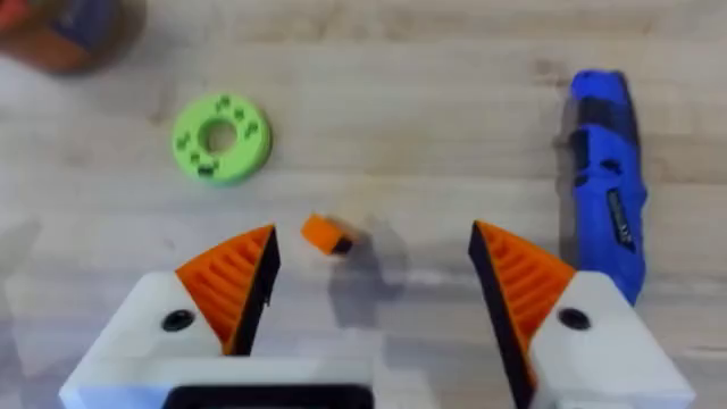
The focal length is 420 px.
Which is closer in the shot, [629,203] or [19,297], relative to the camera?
[629,203]

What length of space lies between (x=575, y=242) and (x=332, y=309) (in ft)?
0.727

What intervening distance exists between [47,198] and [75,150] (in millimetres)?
53

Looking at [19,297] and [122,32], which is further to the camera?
[122,32]

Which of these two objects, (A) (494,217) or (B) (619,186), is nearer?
(B) (619,186)

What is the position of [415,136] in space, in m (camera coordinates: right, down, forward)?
(0.044, -0.058, 0.389)

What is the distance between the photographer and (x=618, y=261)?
315 millimetres

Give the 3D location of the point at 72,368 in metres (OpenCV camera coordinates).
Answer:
(-0.270, 0.155, 0.377)

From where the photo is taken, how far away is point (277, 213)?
38.7 centimetres

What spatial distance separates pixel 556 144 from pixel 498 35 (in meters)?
0.120

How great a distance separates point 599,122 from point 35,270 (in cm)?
52.7

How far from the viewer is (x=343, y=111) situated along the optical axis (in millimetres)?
398

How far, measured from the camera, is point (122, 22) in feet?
1.415

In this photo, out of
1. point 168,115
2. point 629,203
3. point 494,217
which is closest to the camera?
point 629,203

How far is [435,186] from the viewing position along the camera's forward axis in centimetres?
38.0

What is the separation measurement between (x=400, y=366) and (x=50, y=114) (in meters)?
0.424

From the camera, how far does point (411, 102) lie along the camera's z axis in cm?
39.5

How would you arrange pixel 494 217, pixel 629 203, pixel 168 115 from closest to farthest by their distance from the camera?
pixel 629 203 → pixel 494 217 → pixel 168 115

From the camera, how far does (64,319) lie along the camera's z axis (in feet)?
1.262

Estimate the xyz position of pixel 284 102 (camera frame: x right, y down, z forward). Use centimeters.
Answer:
(-8.1, -9.4, 40.4)

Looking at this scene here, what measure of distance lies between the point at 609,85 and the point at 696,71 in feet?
0.348

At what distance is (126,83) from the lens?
0.420 metres

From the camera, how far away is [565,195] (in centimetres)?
37.0
